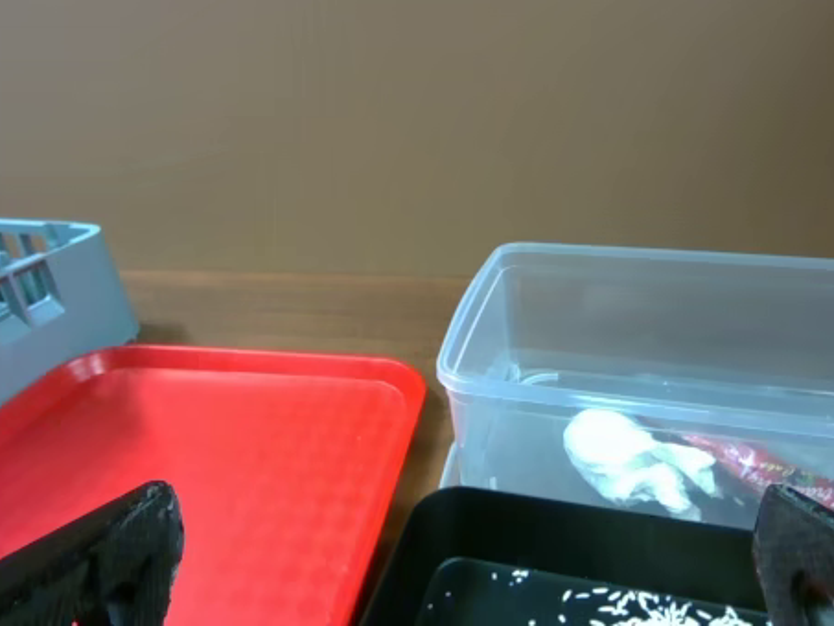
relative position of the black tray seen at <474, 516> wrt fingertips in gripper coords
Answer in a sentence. The end effector reaches the black tray seen at <474, 516> with its fingertips after moving 0.2 cm to the right, 15.7 cm down and 15.6 cm forward.
